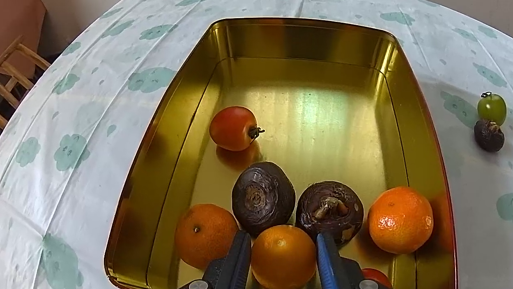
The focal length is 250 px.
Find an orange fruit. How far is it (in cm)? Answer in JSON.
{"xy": [401, 221], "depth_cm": 12.3}
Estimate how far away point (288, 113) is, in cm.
20.1
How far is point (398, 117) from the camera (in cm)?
19.3
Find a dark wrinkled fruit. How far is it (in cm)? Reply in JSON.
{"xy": [264, 193], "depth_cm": 13.4}
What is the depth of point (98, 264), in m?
0.136
